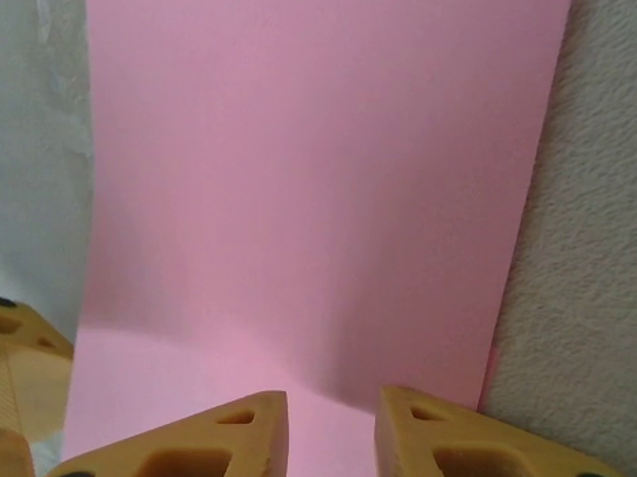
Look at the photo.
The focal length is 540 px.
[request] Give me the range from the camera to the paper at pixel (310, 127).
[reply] 8.5 centimetres
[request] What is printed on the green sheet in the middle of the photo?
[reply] The sheet is pink, not green, and appears blank.
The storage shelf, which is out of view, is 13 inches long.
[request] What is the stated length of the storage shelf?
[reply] 13 inches.
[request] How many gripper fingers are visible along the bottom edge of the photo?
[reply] Two gripper fingers are visible along the bottom edge.
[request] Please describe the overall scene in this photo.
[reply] A plain, flat sheet fills most of the view, with a shadow falling across it. A rough grey surface lies to its right and a paler greyish area lies to its left. Yellowish-orange gripper parts appear at the bottom, and another object of a similar colour is partly visible at the left edge.
